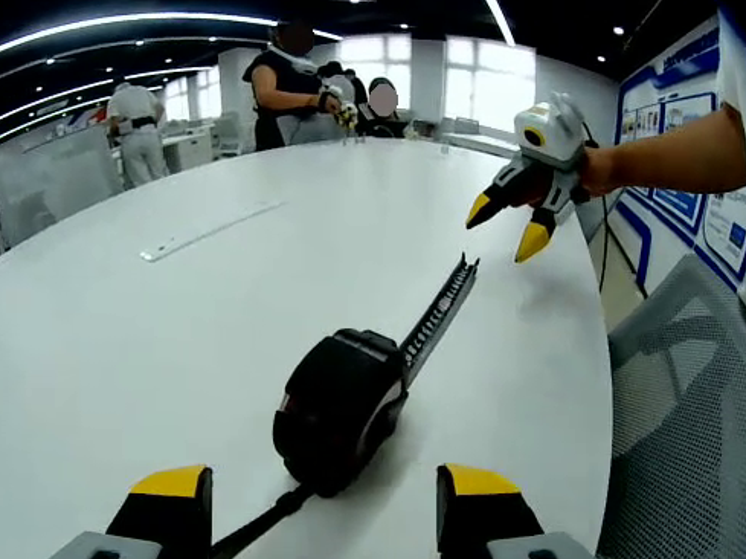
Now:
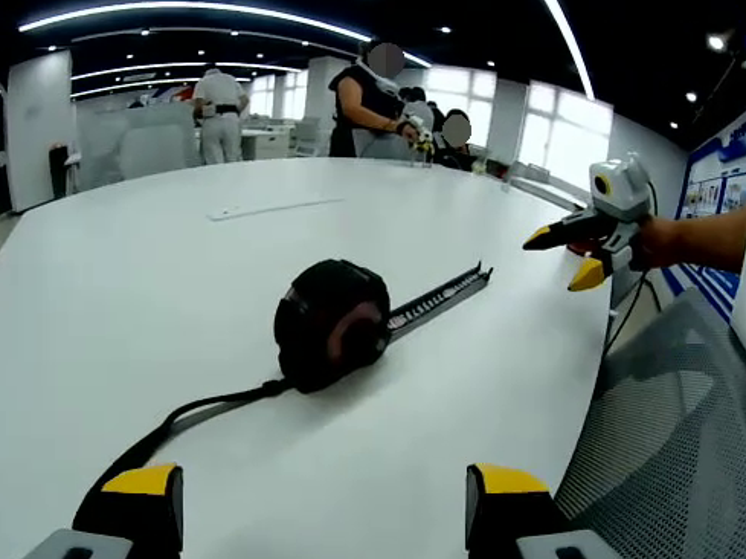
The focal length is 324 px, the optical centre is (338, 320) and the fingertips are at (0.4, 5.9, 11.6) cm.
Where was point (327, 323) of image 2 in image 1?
[349, 428]
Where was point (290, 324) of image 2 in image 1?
[296, 434]
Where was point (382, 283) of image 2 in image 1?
[395, 351]
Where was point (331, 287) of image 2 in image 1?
[341, 382]
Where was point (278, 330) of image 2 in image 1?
[280, 442]
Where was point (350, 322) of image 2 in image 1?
[375, 415]
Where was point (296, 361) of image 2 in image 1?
[312, 468]
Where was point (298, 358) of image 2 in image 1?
[314, 465]
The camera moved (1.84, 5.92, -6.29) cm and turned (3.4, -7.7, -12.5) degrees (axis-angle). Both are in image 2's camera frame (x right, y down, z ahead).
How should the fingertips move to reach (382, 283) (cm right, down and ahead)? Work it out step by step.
Match in image 1: (395, 351)
Lens distortion: small
Corrected for the turn = (395, 351) rotated by (-3.4, 7.7, 12.5) degrees = (431, 389)
Disparity in y = 389 - 283 = 106 px
Pixels from centre = 389 - 320 = 69 px
Depth = (focal length * move down - pixels from centre * move ahead) / disparity = (324 * 5.92 - 69 * (-6.29)) / 106 = (1918.08 - (-434.01)) / 106 = 2352.09 / 106 = 22.2 cm
Right of the camera = (x - centre x) * depth / focal length = (382 - 338) * 22.2 / 324 = 3.0 cm
Down from the camera = (y - centre y) * depth / focal length = (283 - 320) * 22.2 / 324 = -2.5 cm
Offset = (right, down, depth) - fingertips = (3.0, -2.5, 22.2) - (0.4, 5.9, 11.6) = (2.6, -8.4, 10.6) cm
Would closing now pinch that exact spot? no
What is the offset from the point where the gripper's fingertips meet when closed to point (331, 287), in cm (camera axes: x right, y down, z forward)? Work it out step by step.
Match in image 1: (341, 382)
Lens distortion: small
Corrected for the turn = (341, 382) rotated by (-3.4, 7.7, 12.5) degrees = (369, 407)
Disparity in y = 407 - 287 = 120 px
Pixels from centre = 407 - 320 = 87 px
Depth = (focal length * move down - pixels from centre * move ahead) / disparity = (324 * 5.92 - 87 * (-6.29)) / 120 = (1918.08 - (-547.23)) / 120 = 2465.31 / 120 = 20.5 cm
Right of the camera = (x - centre x) * depth / focal length = (331 - 338) * 20.5 / 324 = -0.4 cm
Down from the camera = (y - centre y) * depth / focal length = (287 - 320) * 20.5 / 324 = -2.1 cm
Offset = (right, down, depth) - fingertips = (-0.4, -2.1, 20.5) - (0.4, 5.9, 11.6) = (-0.8, -8.0, 8.9) cm
Would closing now pinch that exact spot? no
